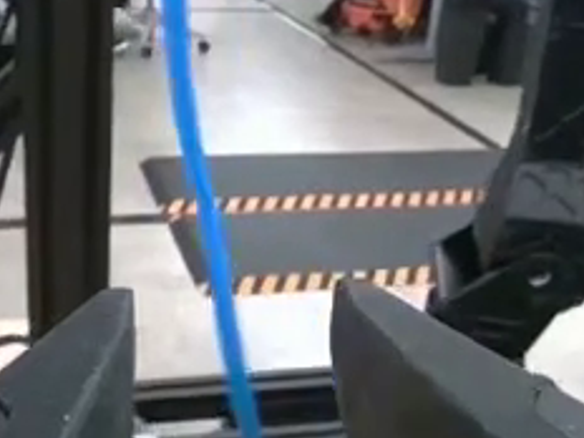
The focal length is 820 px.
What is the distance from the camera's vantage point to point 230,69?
4.026 meters

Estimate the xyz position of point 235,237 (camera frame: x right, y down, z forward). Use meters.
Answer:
(-0.166, 0.051, 2.297)

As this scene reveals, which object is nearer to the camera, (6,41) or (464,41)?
(6,41)

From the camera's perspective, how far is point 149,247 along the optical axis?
220.2 centimetres

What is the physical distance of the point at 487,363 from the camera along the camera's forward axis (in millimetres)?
84

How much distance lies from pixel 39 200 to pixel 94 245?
34 mm

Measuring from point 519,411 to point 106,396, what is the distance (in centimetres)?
3.8

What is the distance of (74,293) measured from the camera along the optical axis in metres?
0.375

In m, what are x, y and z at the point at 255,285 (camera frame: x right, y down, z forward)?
(-0.099, 0.165, 2.065)

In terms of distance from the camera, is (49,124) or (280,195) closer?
(49,124)

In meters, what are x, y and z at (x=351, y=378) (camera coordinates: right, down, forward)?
(0.006, 0.019, 0.099)

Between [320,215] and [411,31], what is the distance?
243.4 cm

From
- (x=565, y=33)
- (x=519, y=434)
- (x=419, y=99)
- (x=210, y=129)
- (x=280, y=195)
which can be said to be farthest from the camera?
(x=419, y=99)

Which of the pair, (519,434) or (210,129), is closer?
(519,434)

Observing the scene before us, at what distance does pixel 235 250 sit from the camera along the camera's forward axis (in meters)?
2.214

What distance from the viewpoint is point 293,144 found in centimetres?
306.6

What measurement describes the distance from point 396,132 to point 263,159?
0.752 m

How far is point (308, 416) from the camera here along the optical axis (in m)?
0.503

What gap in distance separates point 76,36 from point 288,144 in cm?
273.9

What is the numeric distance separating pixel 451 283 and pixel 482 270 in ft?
0.068

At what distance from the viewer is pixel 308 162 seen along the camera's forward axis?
2913mm

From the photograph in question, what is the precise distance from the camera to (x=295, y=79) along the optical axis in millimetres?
4003

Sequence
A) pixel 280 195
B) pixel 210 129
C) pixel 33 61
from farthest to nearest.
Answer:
pixel 210 129, pixel 280 195, pixel 33 61
